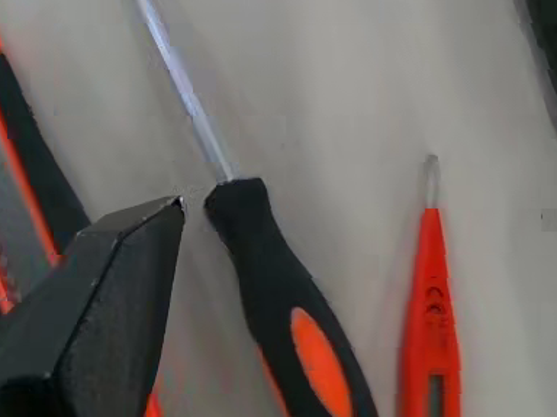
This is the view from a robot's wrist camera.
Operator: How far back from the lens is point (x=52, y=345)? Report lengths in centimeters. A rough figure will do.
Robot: 6cm
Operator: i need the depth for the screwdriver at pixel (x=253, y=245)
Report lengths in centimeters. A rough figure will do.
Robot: 17cm
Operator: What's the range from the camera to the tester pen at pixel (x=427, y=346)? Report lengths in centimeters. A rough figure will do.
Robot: 17cm
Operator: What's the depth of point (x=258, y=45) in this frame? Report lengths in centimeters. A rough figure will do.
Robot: 20cm
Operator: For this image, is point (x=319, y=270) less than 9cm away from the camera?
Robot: no
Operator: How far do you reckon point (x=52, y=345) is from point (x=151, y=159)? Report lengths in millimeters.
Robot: 120mm
